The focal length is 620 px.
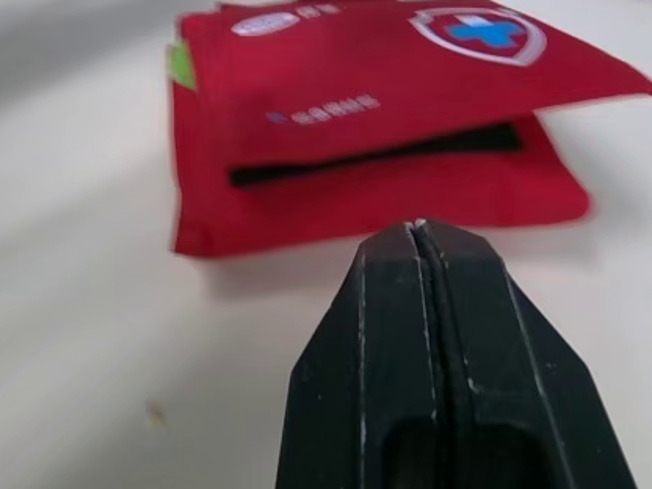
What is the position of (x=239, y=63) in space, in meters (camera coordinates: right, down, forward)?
(-0.040, -0.083, 0.274)

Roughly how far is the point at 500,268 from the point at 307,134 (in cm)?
17.1

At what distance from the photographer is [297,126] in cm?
24.0

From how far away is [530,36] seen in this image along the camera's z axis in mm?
276

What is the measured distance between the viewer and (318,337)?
0.226ft

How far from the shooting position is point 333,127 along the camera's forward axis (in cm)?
23.8

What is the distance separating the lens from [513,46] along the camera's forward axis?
0.27 m

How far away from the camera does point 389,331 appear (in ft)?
0.22

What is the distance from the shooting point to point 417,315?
0.07 meters

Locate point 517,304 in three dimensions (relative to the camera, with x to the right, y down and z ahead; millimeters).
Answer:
(22, 7, 69)

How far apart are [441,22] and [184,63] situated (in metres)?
0.13

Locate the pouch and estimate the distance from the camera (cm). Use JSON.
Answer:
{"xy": [362, 118], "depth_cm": 24.1}

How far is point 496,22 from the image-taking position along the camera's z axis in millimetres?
283
